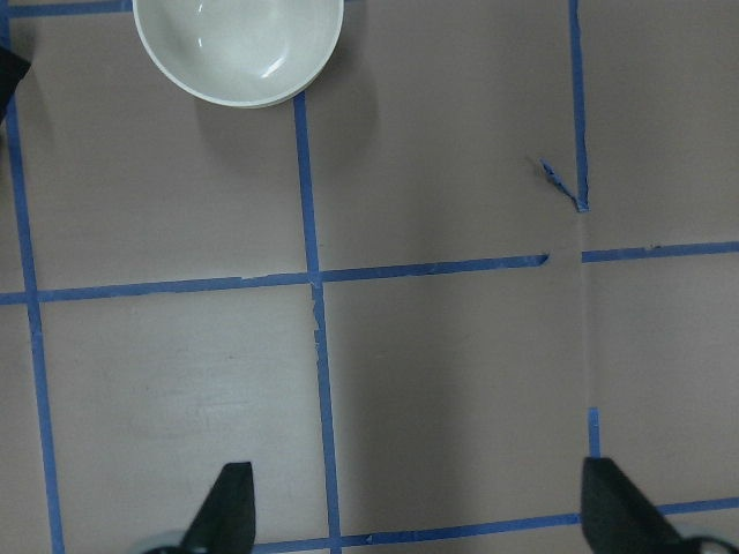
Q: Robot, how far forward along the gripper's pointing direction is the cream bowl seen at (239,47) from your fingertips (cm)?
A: 30.6 cm
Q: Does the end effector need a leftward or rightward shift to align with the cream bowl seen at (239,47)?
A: left
